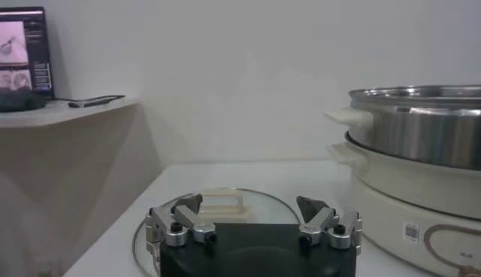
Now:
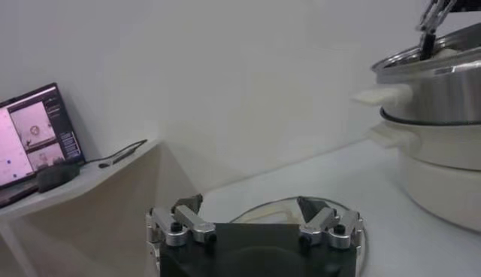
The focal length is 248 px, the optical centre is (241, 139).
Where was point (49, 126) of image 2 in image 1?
[23, 49]
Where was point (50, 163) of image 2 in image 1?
[14, 88]
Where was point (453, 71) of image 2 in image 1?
[410, 112]
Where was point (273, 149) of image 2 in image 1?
[243, 142]
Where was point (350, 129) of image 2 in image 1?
[318, 145]
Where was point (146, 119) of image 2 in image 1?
[129, 75]
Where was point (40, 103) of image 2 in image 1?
[21, 23]
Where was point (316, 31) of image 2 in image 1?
[314, 46]
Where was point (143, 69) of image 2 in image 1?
[142, 26]
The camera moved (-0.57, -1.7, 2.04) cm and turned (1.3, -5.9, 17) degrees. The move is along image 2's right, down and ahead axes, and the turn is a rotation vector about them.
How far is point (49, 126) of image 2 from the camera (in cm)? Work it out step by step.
Same point in image 1: (23, 49)
Lens distortion: small
Corrected for the turn = (23, 49) rotated by (-1.3, 5.9, -17) degrees = (51, 120)
Shift in y = 120 - 126 = -6 px, too small to triangulate
Depth ≈ 75.2 cm
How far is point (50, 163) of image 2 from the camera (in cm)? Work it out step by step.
Same point in image 1: (14, 88)
Lens distortion: small
Corrected for the turn = (14, 88) rotated by (-1.3, 5.9, -17) degrees = (53, 157)
Shift in y = 157 - 163 = -6 px, too small to triangulate
Depth ≈ 76.7 cm
